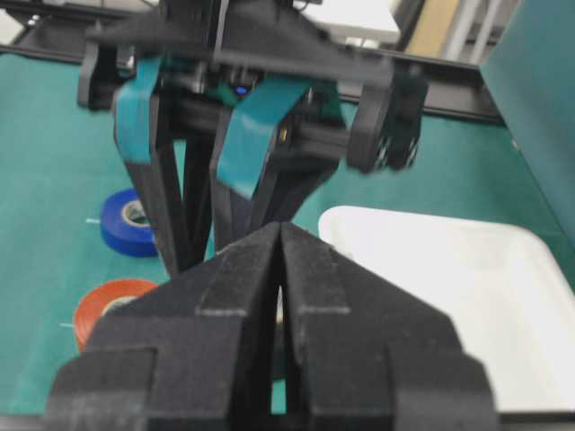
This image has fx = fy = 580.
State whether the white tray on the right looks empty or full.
Empty, as far as visible
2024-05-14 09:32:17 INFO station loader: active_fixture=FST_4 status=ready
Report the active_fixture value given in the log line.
FST_4
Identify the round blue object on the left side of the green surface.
It looks like a roll of blue tape.
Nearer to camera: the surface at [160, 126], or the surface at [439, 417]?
Going with the surface at [439, 417].
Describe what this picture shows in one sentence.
A dark robotic hand with teal parts hovers over a green surface holding a white tray, a blue ring-shaped roll and an orange ring-shaped roll, with dark gripper jaws in the foreground.
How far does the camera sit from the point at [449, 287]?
Close to 20.8 inches.
